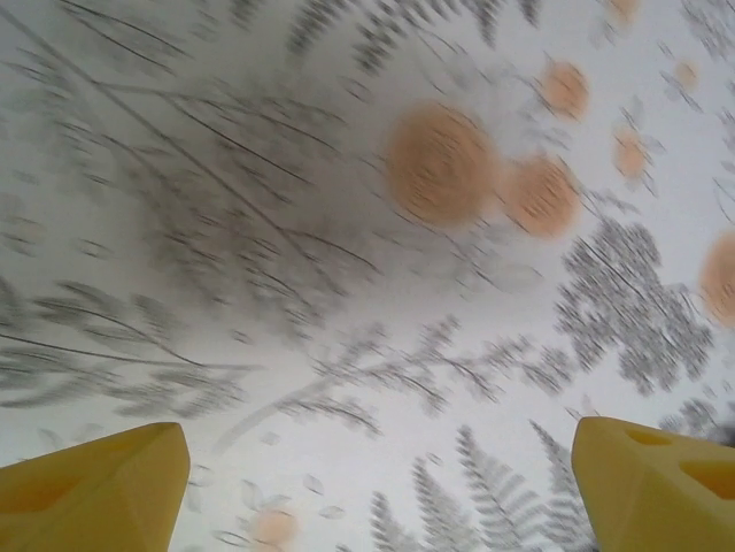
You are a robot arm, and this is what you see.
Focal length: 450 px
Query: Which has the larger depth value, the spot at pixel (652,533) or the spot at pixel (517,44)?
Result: The spot at pixel (517,44)
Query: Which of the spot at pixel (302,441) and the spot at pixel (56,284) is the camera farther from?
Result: The spot at pixel (302,441)
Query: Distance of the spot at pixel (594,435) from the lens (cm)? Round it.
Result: 9 cm
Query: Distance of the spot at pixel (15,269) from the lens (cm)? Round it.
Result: 12 cm
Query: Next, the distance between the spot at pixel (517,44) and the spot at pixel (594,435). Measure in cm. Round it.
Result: 13 cm
